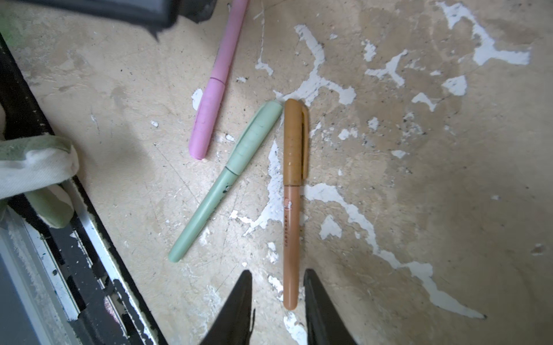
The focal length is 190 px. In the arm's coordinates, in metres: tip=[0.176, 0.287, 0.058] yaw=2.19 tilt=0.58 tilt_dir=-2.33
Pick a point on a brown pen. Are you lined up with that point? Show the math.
Brown pen: pixel (291, 214)
Spot straight below the gripper: (283, 257)
Gap right in the picture: about 0.006 m
Gap up in the picture: about 0.027 m
Picture right, in the arm's axes = (cos(yaw), sin(yaw)) = (cos(2.19), sin(2.19)) = (-0.580, 0.814)
Picture up, in the arm's axes = (-sin(yaw), cos(yaw)) = (-0.814, -0.580)
Move = gap right * picture right + gap up * picture up = 0.006 * (-0.580, 0.814) + 0.027 * (-0.814, -0.580) = (-0.025, -0.011) m
New position = tip + move = (0.176, 0.287) + (-0.025, -0.011) = (0.151, 0.276) m
Length of the move = sqrt((-0.025)^2 + (-0.011)^2) = 0.027 m
Lined up (within 0.02 m)? 0.027 >= 0.02, so no
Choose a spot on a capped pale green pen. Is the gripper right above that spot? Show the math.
Capped pale green pen: pixel (215, 194)
Spot straight below the gripper: (283, 257)
Gap right in the picture: about -0.050 m
Gap up in the picture: about 0.039 m
Picture right, in the arm's axes = (cos(yaw), sin(yaw)) = (cos(2.19), sin(2.19)) = (-0.580, 0.814)
Picture up, in the arm's axes = (-sin(yaw), cos(yaw)) = (-0.814, -0.580)
Move = gap right * picture right + gap up * picture up = -0.050 * (-0.580, 0.814) + 0.039 * (-0.814, -0.580) = (-0.003, -0.063) m
New position = tip + move = (0.176, 0.287) + (-0.003, -0.063) = (0.173, 0.224) m
Length of the move = sqrt((-0.003)^2 + (-0.063)^2) = 0.063 m
Lined up (within 0.02 m)? 0.063 >= 0.02, so no
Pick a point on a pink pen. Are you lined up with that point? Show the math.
Pink pen: pixel (213, 92)
Spot straight below the gripper: (283, 257)
Gap right in the picture: about -0.052 m
Gap up in the picture: about 0.111 m
Picture right, in the arm's axes = (cos(yaw), sin(yaw)) = (cos(2.19), sin(2.19)) = (-0.580, 0.814)
Picture up, in the arm's axes = (-sin(yaw), cos(yaw)) = (-0.814, -0.580)
Move = gap right * picture right + gap up * picture up = -0.052 * (-0.580, 0.814) + 0.111 * (-0.814, -0.580) = (-0.060, -0.107) m
New position = tip + move = (0.176, 0.287) + (-0.060, -0.107) = (0.116, 0.180) m
Length of the move = sqrt((-0.060)^2 + (-0.107)^2) = 0.123 m
Lined up (within 0.02 m)? 0.123 >= 0.02, so no
